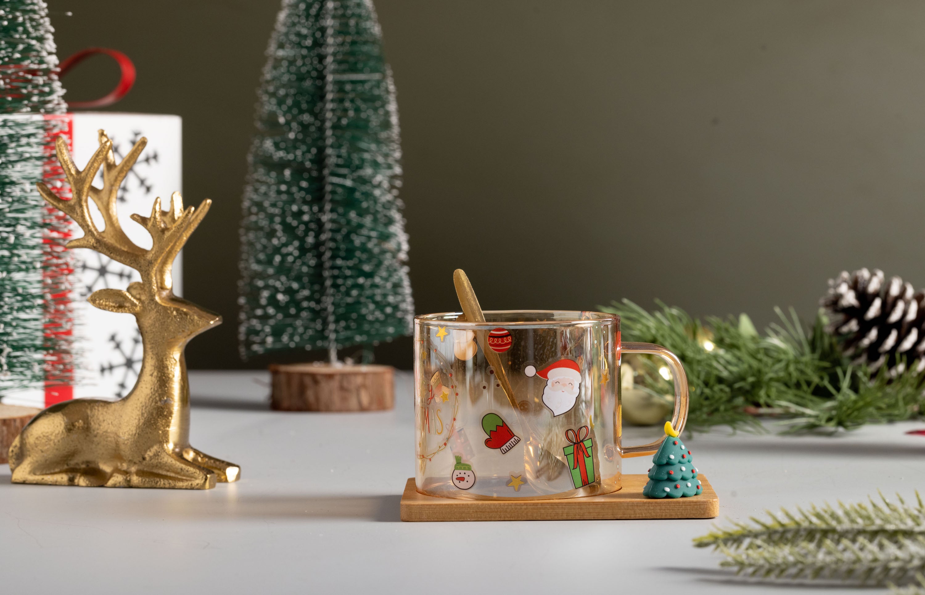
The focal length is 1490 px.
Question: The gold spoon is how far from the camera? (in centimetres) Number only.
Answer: 64.4

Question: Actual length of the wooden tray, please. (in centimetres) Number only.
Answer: 13.9

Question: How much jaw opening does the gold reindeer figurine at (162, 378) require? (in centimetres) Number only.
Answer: 9.9

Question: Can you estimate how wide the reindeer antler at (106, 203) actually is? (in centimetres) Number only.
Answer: 8.0

